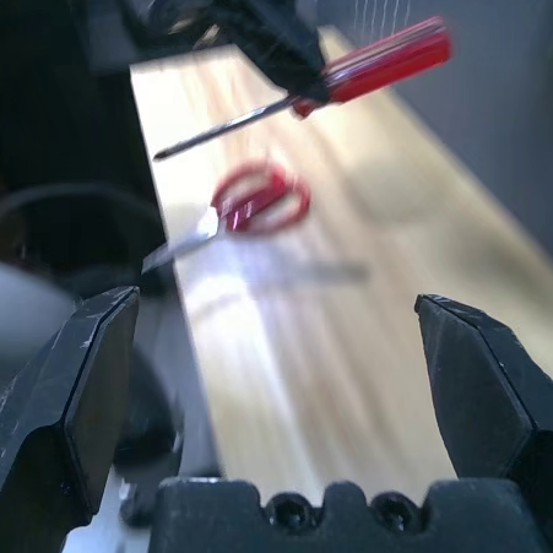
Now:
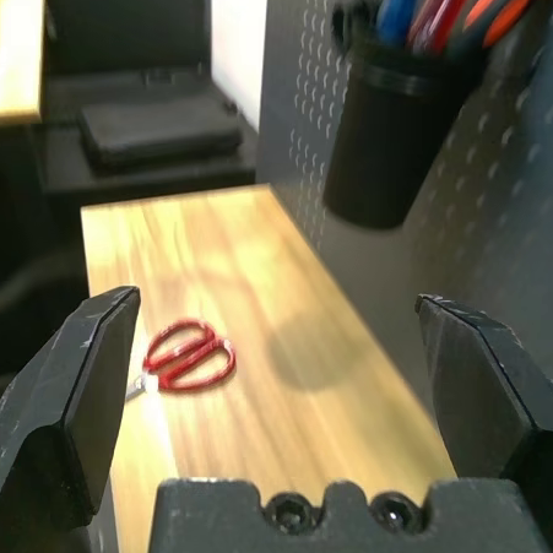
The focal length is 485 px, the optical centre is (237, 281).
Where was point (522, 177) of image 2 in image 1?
out of view
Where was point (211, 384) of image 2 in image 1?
[285, 226]
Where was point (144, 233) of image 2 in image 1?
[198, 87]
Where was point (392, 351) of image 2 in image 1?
[493, 179]
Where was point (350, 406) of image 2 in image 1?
[444, 240]
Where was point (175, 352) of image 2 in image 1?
[243, 197]
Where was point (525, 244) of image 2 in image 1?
out of view
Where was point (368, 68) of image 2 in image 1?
out of view
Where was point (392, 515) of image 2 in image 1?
on the gripper
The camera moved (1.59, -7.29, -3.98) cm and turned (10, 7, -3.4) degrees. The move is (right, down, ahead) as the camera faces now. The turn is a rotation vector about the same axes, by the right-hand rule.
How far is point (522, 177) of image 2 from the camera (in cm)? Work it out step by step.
Match in image 1: out of view, so can't triangulate
Depth by eye ≈ 30.8 cm
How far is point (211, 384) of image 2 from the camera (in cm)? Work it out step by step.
Match in image 1: (285, 226)
Lens distortion: small
With the camera's turn undone = (285, 226) rotated by (-10, -7, 3.4) degrees = (226, 312)
Shift in y = 312 − 384 = -72 px
Pixels from centre = 312 − 281 = 31 px
Depth = (focal length × move down − pixels from centre × move ahead) / shift = (485 × (-7.29) − 31 × (-3.98)) / (-72) = (-3535.65 − (-123.38)) / (-72) = -3412.27 / (-72) = 47.4 cm
